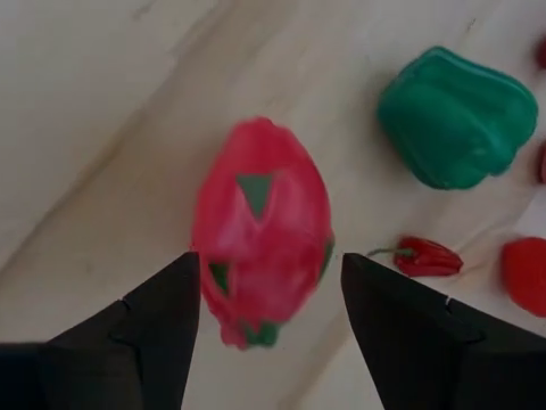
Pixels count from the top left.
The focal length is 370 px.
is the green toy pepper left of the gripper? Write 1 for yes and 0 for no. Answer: 0
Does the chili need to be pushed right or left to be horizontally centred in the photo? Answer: left
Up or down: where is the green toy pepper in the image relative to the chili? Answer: up
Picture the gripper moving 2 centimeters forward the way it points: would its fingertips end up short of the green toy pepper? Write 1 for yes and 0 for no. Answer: 1
